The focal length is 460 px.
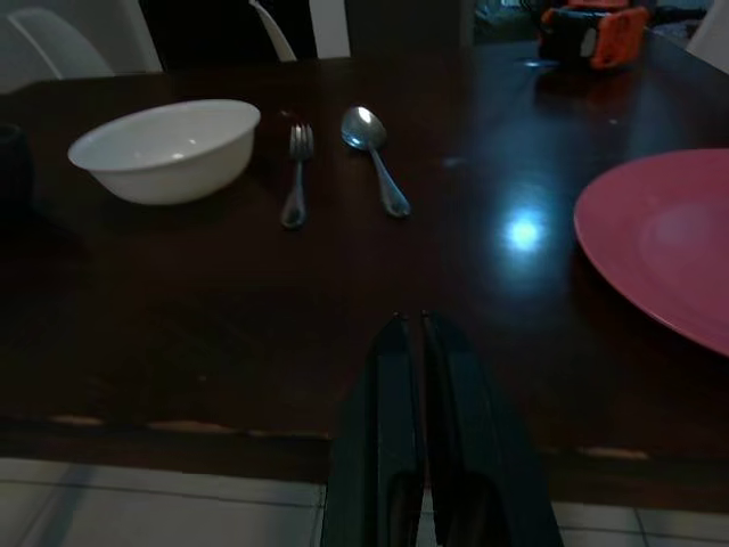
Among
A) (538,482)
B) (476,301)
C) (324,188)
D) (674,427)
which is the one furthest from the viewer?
(324,188)

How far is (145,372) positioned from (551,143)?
0.374 metres

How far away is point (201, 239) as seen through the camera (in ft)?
1.118

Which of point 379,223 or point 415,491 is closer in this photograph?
point 415,491

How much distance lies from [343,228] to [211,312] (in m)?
0.112

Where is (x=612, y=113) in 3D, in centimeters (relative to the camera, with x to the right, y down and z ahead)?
(24.5, -15.3, 45.6)

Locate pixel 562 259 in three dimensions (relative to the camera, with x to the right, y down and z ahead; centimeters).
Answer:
(12.0, -0.5, 28.0)

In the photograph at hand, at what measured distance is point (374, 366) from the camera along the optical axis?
0.274ft

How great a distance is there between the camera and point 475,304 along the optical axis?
256mm

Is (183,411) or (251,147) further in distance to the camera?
(251,147)

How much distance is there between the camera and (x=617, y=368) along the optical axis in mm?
211

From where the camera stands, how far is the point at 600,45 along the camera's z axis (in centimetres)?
52.7

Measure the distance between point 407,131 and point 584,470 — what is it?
0.361 metres

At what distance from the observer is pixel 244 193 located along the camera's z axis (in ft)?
1.294

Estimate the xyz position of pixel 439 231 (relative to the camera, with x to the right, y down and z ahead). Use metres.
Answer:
(0.051, -0.025, 0.318)

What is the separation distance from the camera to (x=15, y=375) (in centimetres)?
24.8

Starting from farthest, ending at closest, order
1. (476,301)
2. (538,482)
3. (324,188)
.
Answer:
(324,188) → (476,301) → (538,482)

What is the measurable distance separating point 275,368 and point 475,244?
5.98 inches

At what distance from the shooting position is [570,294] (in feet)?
0.833

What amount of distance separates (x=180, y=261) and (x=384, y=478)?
0.954 feet

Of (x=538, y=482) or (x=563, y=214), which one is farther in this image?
(x=563, y=214)

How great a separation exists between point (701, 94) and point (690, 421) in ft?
1.382

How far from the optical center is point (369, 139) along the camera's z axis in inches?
17.25
